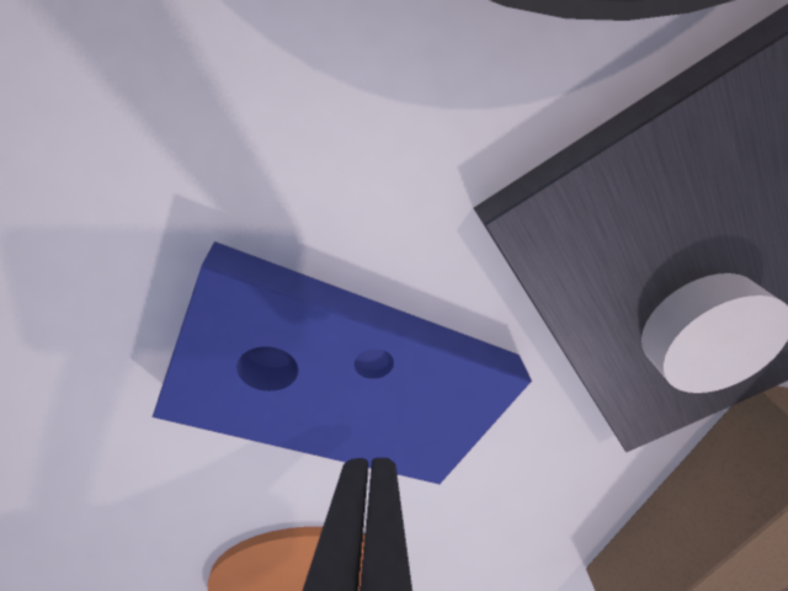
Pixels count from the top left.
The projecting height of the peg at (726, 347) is 1.0 cm.
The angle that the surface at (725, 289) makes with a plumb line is 0°.
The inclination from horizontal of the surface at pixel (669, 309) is 90°.
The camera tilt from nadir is 34°.
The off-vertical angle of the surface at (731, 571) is 90°.
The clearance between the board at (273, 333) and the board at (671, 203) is 1.1 cm.
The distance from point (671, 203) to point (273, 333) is 9.9 cm.
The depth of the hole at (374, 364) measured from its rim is 0.3 cm.
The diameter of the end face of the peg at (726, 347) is 3.3 cm.
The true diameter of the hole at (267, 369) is 1.6 cm.
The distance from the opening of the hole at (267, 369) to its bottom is 0.9 cm.
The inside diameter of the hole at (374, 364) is 1.1 cm.
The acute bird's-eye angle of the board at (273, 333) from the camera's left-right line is 27°.
